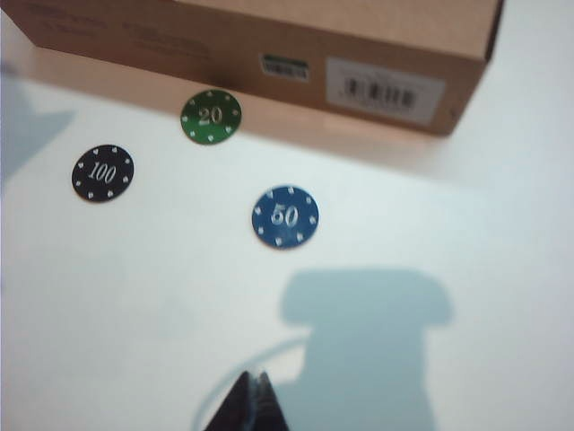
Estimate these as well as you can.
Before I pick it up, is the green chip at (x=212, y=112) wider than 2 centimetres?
yep
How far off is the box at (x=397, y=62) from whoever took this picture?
around 19.4 centimetres
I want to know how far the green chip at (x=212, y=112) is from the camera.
around 25.8 centimetres
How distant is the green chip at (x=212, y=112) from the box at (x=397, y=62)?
around 12.0 centimetres
